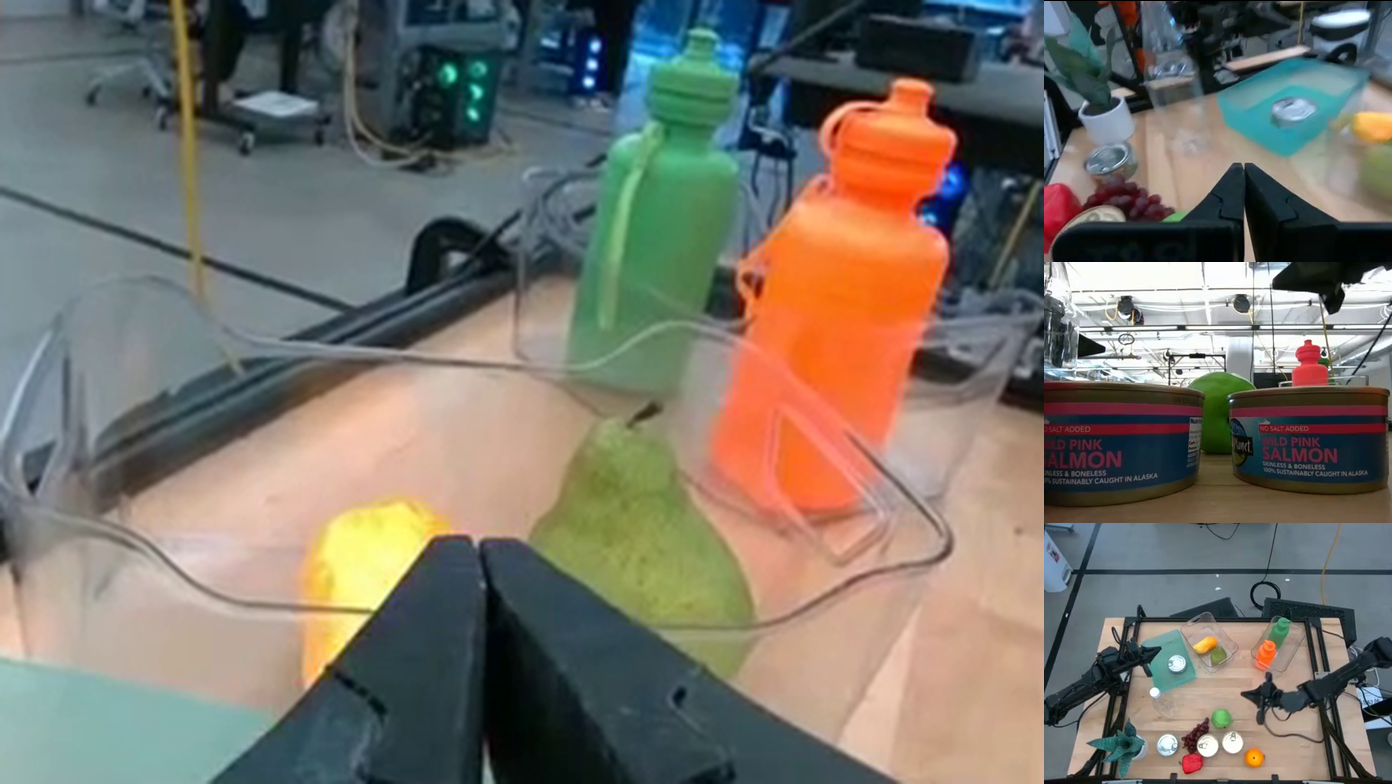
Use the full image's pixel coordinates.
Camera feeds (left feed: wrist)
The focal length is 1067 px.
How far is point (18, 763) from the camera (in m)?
0.23
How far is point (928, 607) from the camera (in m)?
0.45
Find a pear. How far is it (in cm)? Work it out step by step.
Pixel: (656, 538)
Edge pixels: (567, 469), (751, 597)
Size in pixels = √((751 - 567)² + (597 - 469)²) = 224 px
True size ≈ 6.8 cm
Depth = focal length × true size / size in pixels = 1067 × 6.8 / 224 = 32.4 cm
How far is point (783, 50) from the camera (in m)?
1.12
